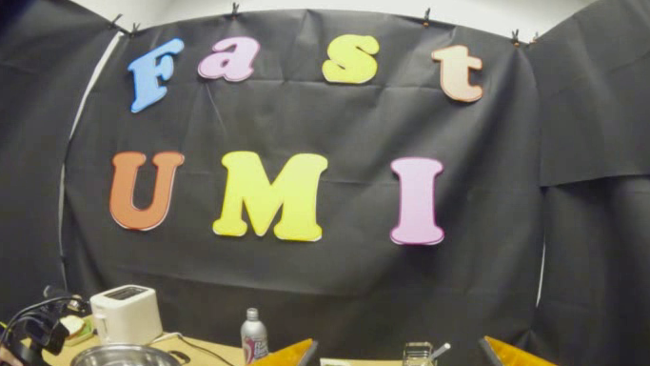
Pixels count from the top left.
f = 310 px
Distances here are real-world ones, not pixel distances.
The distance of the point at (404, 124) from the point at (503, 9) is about 128.0 centimeters.
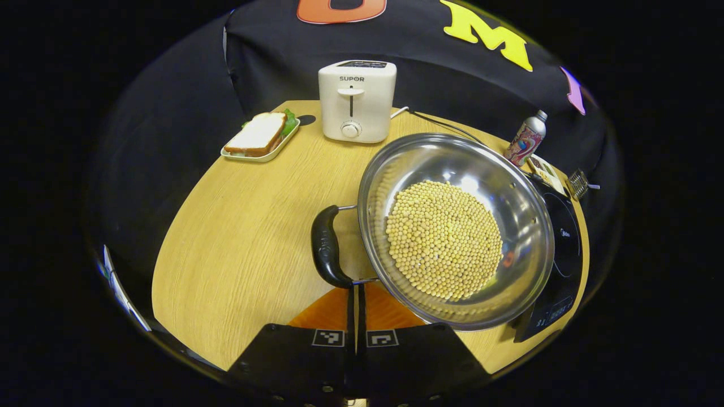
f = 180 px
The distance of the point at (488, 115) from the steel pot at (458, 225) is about 53.6 centimeters.
